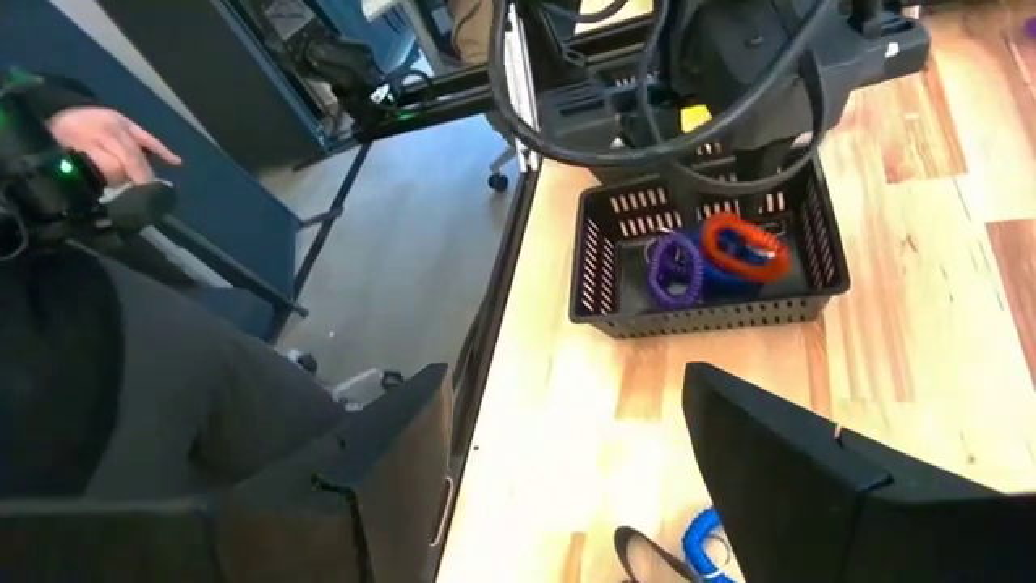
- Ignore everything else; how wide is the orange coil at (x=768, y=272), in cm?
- 3.6cm
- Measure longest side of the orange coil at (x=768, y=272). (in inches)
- 2.4in
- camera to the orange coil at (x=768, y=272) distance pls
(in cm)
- 33.7cm
